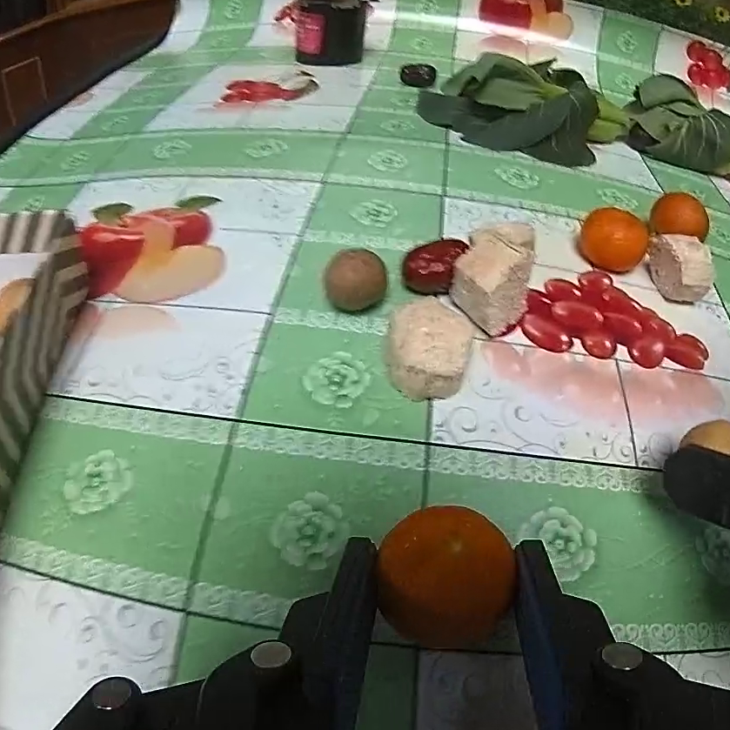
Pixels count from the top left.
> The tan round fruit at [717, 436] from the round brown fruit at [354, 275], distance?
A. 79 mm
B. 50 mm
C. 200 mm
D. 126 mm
D
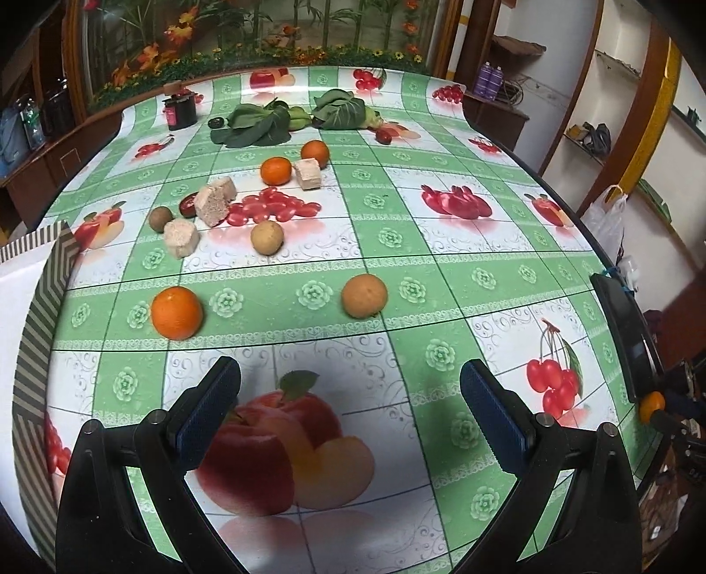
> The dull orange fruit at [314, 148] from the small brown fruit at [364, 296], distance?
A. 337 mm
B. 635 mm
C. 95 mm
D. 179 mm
D
